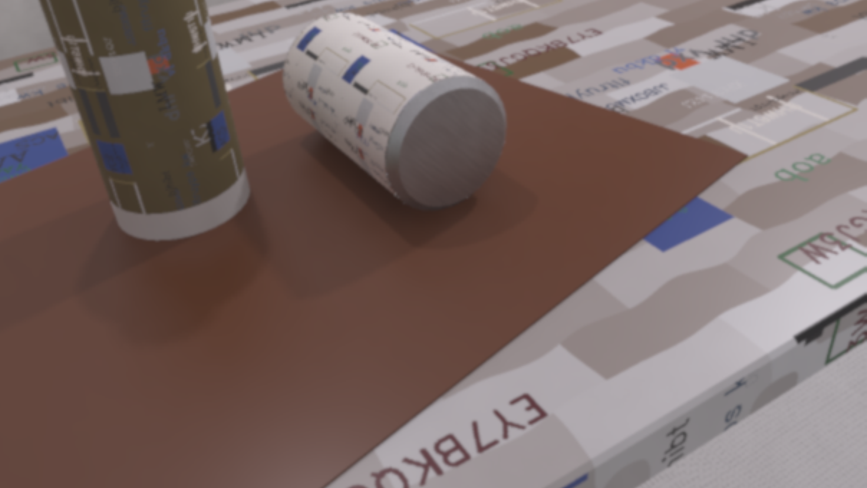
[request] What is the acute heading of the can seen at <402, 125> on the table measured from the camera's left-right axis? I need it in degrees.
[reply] Around 57 deg.
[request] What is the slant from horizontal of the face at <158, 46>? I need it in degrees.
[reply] Around 90 deg.
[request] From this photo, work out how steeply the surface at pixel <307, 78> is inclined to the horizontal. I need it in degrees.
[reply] Around 64 deg.
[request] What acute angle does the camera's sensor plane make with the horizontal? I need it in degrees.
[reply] Around 54 deg.
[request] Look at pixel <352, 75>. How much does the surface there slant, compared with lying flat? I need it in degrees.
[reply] Around 40 deg.
